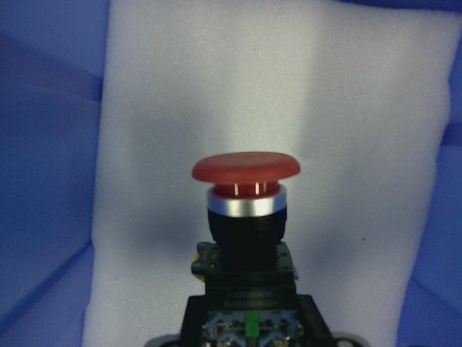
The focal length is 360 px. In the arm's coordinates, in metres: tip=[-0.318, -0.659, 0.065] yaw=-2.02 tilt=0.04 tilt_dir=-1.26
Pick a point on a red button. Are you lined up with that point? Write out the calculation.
Red button: at (247, 174)
Spot straight below the gripper: (248, 316)
Gap right in the image ≈ -0.002 m
Gap up in the image ≈ 0.064 m
Image right, in the arm's axes = (cos(yaw), sin(yaw)) = (cos(-2.02), sin(-2.02)) = (-0.434, -0.901)
Image up, in the arm's axes = (-sin(yaw), cos(yaw)) = (0.901, -0.434)
Move = gap right * image right + gap up * image up = -0.002 * (-0.434, -0.901) + 0.064 * (0.901, -0.434) = (0.059, -0.026) m
Target = tip + move = (-0.318, -0.659) + (0.059, -0.026) = (-0.259, -0.685) m
Length of the move = sqrt(0.059^2 + (-0.026)^2) = 0.064 m
Lined up (within 0.02 m)? 0.064 >= 0.02, so no
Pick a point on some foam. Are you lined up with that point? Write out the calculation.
Foam: at (337, 85)
Spot straight below the gripper: (248, 316)
Gap right in the image ≈ 0.048 m
Gap up in the image ≈ 0.104 m
Image right, in the arm's axes = (cos(yaw), sin(yaw)) = (cos(-2.02), sin(-2.02)) = (-0.434, -0.901)
Image up, in the arm's axes = (-sin(yaw), cos(yaw)) = (0.901, -0.434)
Move = gap right * image right + gap up * image up = 0.048 * (-0.434, -0.901) + 0.104 * (0.901, -0.434) = (0.073, -0.088) m
Target = tip + move = (-0.318, -0.659) + (0.073, -0.088) = (-0.245, -0.747) m
Length of the move = sqrt(0.073^2 + (-0.088)^2) = 0.114 m
Lined up (within 0.02 m)? 0.114 >= 0.02, so no
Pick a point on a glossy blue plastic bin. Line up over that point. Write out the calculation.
Glossy blue plastic bin: at (39, 54)
Spot straight below the gripper: (248, 316)
Gap right in the image ≈ -0.071 m
Gap up in the image ≈ 0.107 m
Image right, in the arm's axes = (cos(yaw), sin(yaw)) = (cos(-2.02), sin(-2.02)) = (-0.434, -0.901)
Image up, in the arm's axes = (-sin(yaw), cos(yaw)) = (0.901, -0.434)
Move = gap right * image right + gap up * image up = -0.071 * (-0.434, -0.901) + 0.107 * (0.901, -0.434) = (0.127, 0.018) m
Target = tip + move = (-0.318, -0.659) + (0.127, 0.018) = (-0.191, -0.641) m
Length of the move = sqrt(0.127^2 + 0.018^2) = 0.128 m
Already lined up (within 0.02 m)? 0.128 >= 0.02, so no
